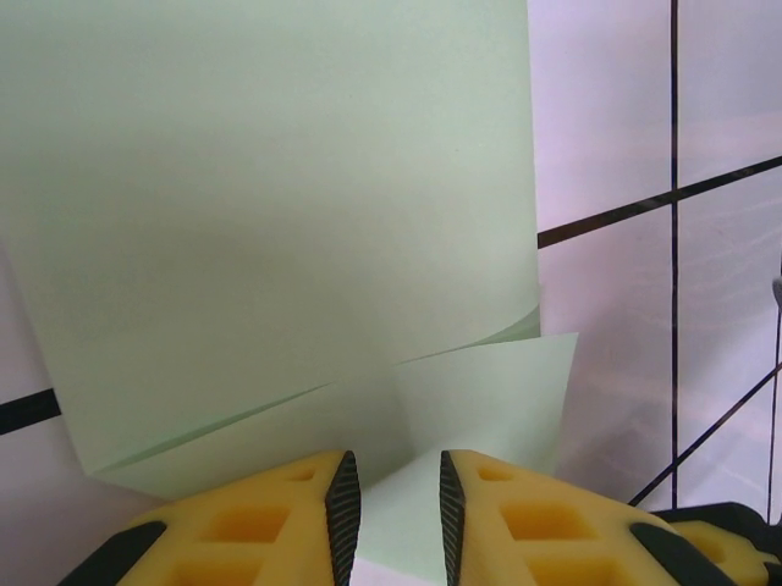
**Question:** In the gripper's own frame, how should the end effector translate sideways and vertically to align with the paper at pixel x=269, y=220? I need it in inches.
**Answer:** Left: 0.8 inches and up: 1.9 inches.

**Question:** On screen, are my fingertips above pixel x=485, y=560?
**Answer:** Yes.

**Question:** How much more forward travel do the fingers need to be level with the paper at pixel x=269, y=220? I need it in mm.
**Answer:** Approximately 7 millimeters.

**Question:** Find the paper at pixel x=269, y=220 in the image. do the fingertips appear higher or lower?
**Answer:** Lower.

